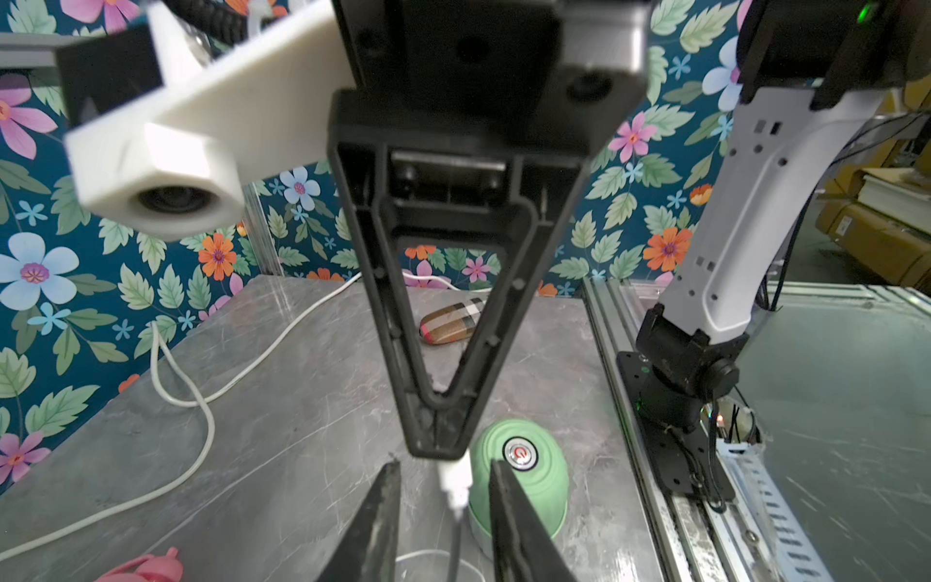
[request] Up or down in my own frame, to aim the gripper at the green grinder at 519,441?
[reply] down
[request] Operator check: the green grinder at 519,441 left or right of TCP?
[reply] right
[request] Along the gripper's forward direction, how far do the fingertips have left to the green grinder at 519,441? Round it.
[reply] 5 inches
